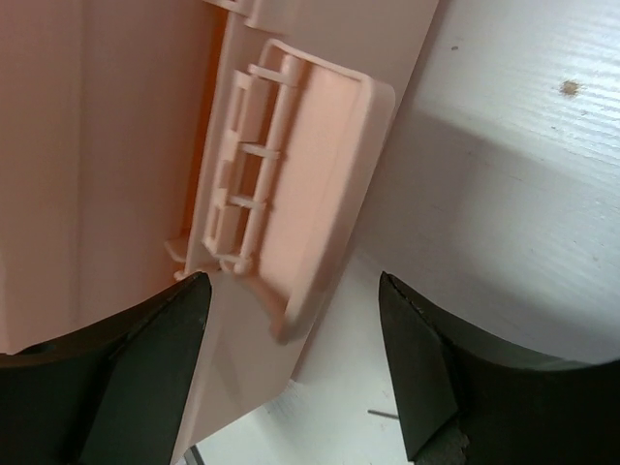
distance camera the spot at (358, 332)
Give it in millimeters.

237

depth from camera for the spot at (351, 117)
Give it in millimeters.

107

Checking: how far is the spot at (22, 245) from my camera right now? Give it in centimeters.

15.2

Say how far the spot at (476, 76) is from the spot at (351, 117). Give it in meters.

0.095

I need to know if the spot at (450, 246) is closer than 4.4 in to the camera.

no

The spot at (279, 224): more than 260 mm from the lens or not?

no

